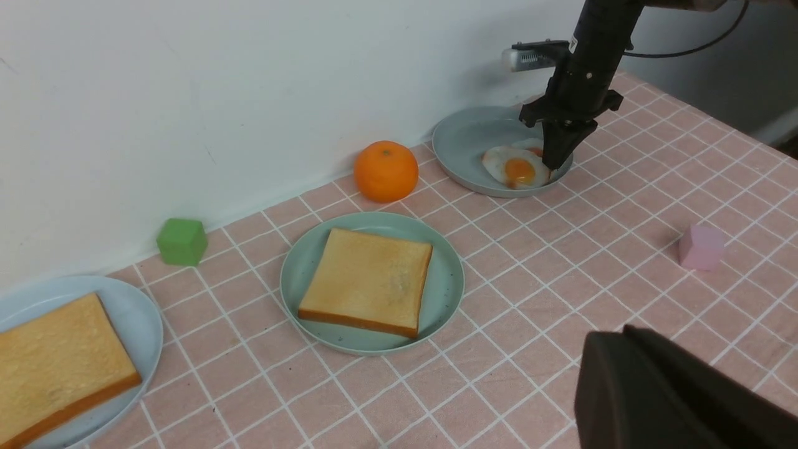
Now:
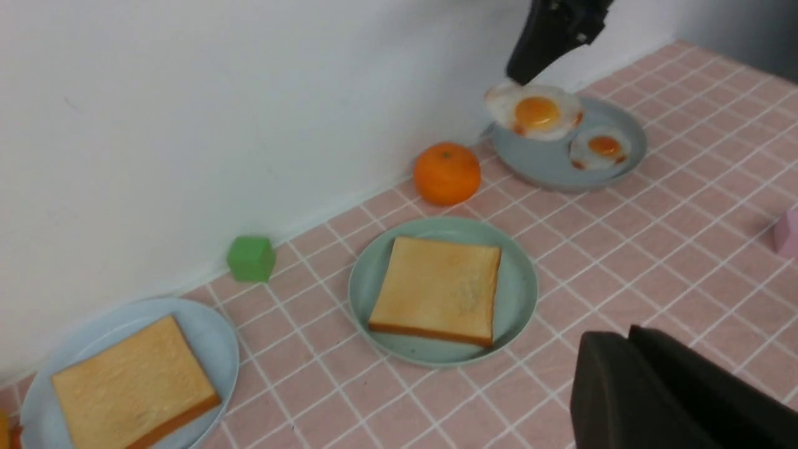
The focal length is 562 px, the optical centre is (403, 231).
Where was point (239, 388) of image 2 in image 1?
[161, 368]
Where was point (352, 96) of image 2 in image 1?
[296, 87]
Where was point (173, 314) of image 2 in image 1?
[97, 292]
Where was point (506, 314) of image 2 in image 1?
[433, 307]
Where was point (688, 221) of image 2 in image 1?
[605, 230]
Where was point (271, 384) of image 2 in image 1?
[194, 366]
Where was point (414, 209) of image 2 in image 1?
[351, 203]
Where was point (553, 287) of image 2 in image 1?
[478, 284]
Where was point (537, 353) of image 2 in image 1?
[459, 345]
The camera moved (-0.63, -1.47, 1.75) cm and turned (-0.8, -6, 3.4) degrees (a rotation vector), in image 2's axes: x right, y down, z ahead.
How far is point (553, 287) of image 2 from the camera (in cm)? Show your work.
Same point in image 1: (478, 284)
Lens distortion: small
With the camera's turn undone = (478, 284) rotated by (0.8, 6, -3.4) degrees = (542, 271)
Parallax in y = 271 - 287 = -16 px
Pixels from centre = 271 - 231 = 40 px
Depth = (focal length * move down - pixels from centre * move ahead) / parallax = (562 * (-1.47) - 40 * 1.75) / (-16) = (-826.14 - 70) / (-16) = -896.14 / (-16) = 56.0 cm
